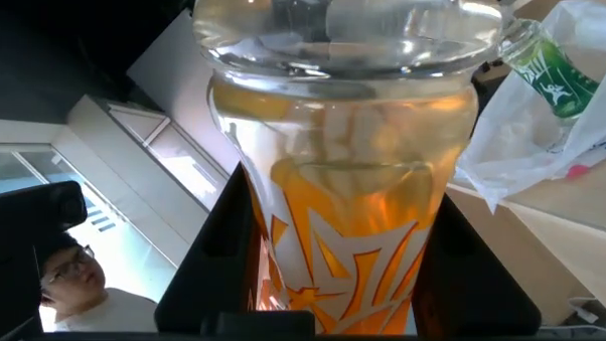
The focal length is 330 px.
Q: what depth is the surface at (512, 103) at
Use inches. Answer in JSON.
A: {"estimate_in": 21.3}
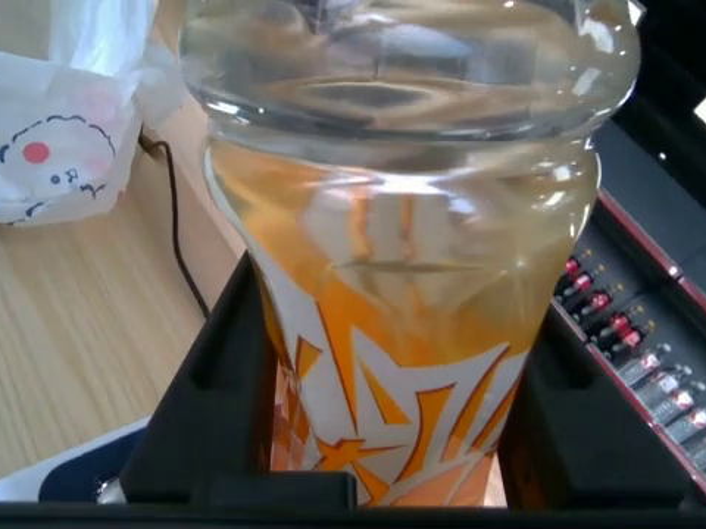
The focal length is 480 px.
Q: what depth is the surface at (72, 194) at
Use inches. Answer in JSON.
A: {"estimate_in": 9.9}
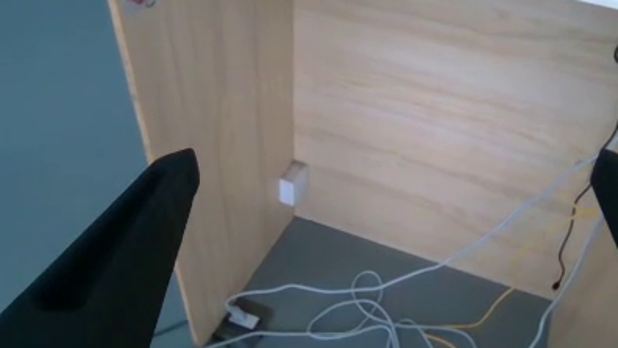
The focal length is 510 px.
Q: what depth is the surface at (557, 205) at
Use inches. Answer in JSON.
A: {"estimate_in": 42.7}
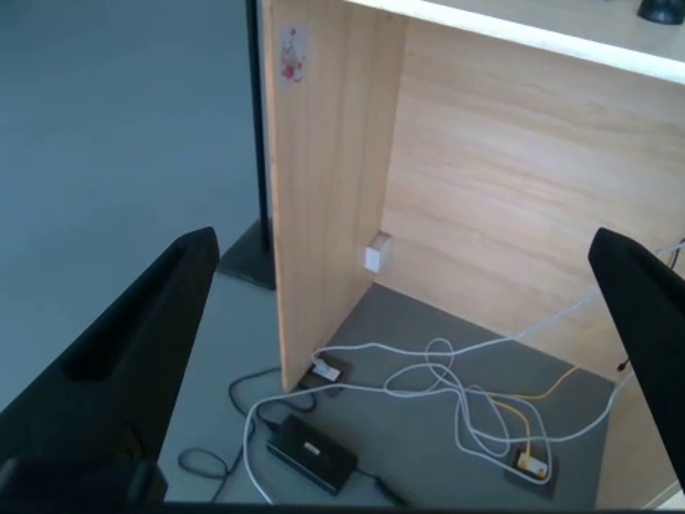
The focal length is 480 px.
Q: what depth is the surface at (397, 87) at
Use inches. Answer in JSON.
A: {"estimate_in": 40.9}
